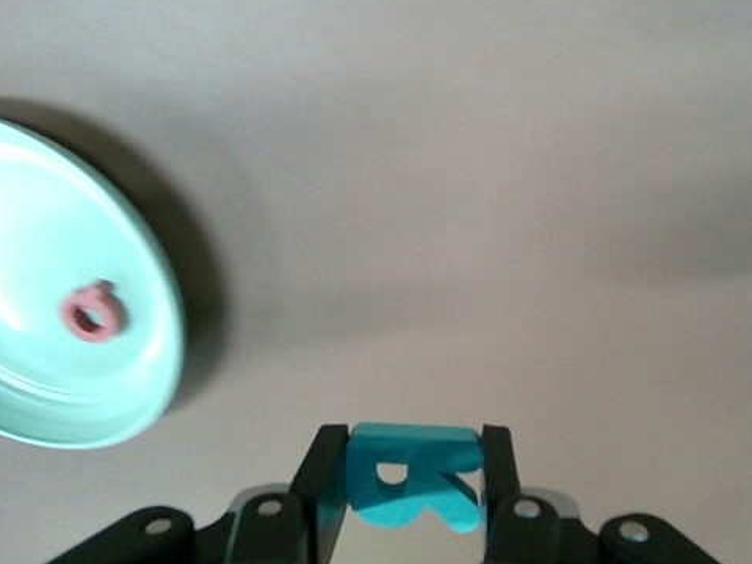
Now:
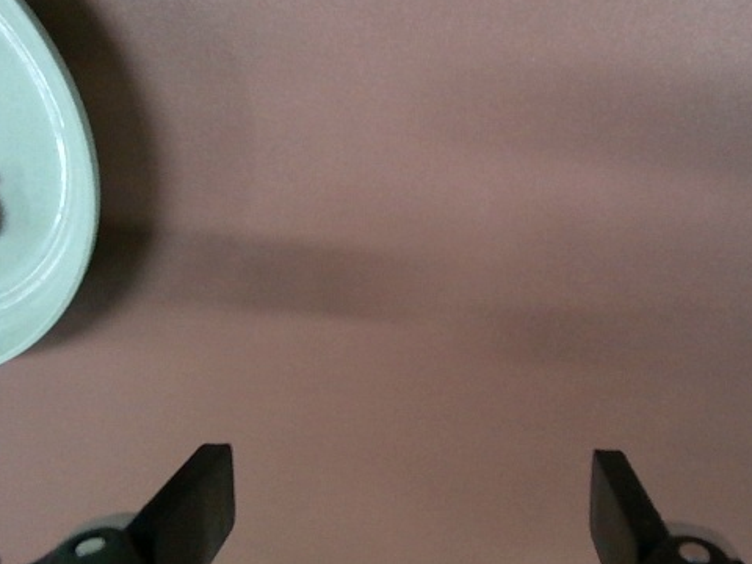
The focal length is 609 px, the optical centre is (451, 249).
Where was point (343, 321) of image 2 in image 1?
[384, 328]
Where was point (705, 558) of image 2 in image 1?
on the gripper
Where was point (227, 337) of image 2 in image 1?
[304, 362]
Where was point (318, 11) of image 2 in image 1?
[273, 95]
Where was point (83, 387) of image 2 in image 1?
[222, 424]
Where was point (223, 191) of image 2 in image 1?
[260, 252]
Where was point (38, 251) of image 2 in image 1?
[156, 331]
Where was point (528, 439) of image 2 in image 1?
[578, 392]
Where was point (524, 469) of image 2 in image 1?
[584, 420]
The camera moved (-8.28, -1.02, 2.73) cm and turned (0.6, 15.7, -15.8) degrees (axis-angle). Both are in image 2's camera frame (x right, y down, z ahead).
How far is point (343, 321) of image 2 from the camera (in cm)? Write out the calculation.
Match in image 1: (384, 328)
Lens distortion: small
Corrected for the turn = (384, 328) rotated by (-0.6, -15.7, 15.8) degrees = (185, 294)
Parallax in x = 185 - 343 = -158 px
Pixels from centre = 185 - 451 = -266 px
Depth = (focal length · move right - pixels from centre · move ahead) / parallax = (609 · (-8.28) - (-266) · 2.73) / (-158) = (-5042.52 - (-726.18)) / (-158) = -4316.34 / (-158) = 27.3 cm
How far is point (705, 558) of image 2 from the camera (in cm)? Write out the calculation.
Match in image 1: it moves with the camera, so can't triangulate
Depth by eye ≈ 10.2 cm
